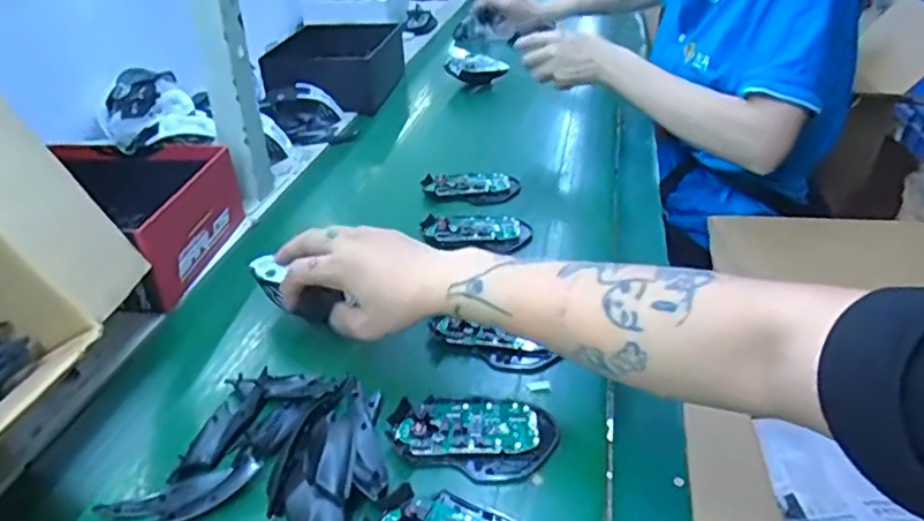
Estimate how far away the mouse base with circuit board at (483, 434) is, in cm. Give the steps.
Edges: (387, 435), (558, 438)
Real size ≈ 12.1 cm
Size in the image = √((558 - 387)² + (438 - 435)²) = 171 px
Focal length ≈ 660 px
Distance from the camera = focal length · real size / size in the image = 660 · 12.1 / 171 = 46.7 cm
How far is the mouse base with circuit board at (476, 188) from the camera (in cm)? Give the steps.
Edges: (421, 187), (521, 187)
Real size ≈ 12.1 cm
Size in the image = 521 - 421 = 100 px
Distance from the camera = focal length · real size / size in the image = 660 · 12.1 / 100 = 79.9 cm
